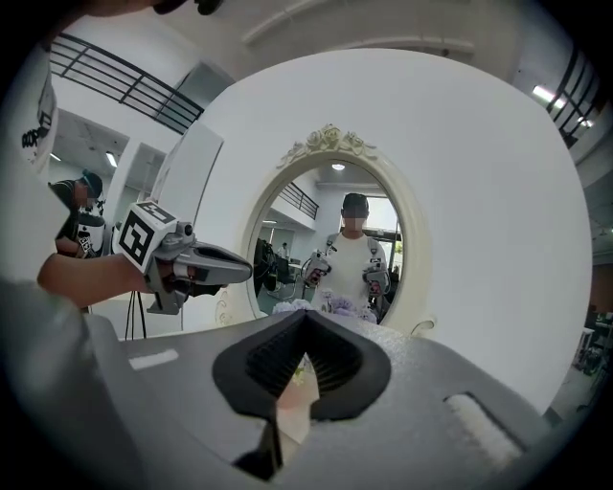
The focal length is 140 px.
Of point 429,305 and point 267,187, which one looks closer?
point 429,305

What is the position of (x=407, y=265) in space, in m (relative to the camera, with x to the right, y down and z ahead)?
(0.188, 0.043, 0.232)

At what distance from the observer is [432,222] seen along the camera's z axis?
0.731 ft

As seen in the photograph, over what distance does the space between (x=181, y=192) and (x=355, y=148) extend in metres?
0.886

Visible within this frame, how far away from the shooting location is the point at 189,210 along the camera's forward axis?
26.94 inches

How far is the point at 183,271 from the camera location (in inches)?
6.04

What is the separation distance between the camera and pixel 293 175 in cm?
43.3

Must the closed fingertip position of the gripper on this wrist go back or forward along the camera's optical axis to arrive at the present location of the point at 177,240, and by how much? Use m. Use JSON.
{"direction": "forward", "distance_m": 0.060}

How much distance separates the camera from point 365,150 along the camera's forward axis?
0.971 ft

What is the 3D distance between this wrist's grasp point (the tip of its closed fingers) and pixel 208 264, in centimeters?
13.6

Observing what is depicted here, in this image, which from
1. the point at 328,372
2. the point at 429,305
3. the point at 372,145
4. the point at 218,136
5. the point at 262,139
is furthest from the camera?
the point at 218,136

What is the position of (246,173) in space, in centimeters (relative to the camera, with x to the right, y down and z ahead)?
(-22.8, -26.6, 50.6)

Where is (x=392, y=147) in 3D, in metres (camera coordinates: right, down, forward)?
(0.203, -0.221, 0.273)

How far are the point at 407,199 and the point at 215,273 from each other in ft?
1.164

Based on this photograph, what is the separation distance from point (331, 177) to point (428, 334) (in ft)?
1.399

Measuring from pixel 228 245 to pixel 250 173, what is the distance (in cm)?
28.0

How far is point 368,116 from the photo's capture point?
30.7 cm

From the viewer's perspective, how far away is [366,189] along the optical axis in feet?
1.051

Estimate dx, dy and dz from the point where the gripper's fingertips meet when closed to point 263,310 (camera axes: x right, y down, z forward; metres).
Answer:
(-0.126, 0.165, 0.319)

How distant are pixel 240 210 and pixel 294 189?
0.210 metres

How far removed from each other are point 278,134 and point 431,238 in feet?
1.880

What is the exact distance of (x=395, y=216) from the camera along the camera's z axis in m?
0.272

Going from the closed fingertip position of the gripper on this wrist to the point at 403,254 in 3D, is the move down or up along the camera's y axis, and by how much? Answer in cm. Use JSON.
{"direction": "up", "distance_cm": 3.0}

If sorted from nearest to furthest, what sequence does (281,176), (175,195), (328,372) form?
(328,372)
(281,176)
(175,195)

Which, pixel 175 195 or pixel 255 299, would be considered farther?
pixel 175 195

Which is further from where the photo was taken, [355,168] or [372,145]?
[355,168]

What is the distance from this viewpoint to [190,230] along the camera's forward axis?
0.194m
